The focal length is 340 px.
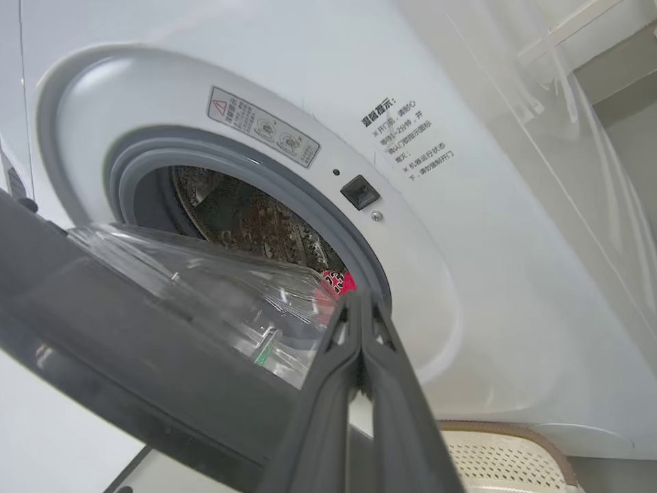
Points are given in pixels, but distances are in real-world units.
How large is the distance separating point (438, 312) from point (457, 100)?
19.7cm

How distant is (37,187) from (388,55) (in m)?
0.42

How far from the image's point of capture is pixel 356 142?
7.87 inches

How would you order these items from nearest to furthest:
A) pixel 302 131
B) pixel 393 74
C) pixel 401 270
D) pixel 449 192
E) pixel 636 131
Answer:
1. pixel 393 74
2. pixel 449 192
3. pixel 302 131
4. pixel 401 270
5. pixel 636 131

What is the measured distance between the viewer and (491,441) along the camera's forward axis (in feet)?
1.30

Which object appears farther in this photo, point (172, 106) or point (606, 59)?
point (606, 59)

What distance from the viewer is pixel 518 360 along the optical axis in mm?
282

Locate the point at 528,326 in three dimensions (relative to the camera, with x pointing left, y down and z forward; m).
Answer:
(-0.156, 0.062, 0.247)

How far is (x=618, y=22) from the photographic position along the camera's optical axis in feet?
2.88

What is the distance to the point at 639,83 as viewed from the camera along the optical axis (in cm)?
76.8

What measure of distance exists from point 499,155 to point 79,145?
0.37m

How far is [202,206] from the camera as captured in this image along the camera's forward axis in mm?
555

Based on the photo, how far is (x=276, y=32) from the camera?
0.18 m

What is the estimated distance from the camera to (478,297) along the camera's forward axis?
248mm

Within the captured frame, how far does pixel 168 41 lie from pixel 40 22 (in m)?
0.10

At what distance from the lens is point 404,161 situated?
0.646 ft

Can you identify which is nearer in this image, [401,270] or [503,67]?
[503,67]

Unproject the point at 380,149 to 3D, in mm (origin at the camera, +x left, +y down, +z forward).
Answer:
(-30, -56, 197)

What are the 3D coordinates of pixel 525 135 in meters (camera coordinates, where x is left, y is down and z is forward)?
(-0.119, -0.067, 0.199)

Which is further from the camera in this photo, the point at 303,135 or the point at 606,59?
the point at 606,59

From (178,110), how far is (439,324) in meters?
0.29

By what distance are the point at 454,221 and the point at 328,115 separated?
99mm

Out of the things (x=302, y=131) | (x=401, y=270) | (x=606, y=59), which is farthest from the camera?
(x=606, y=59)
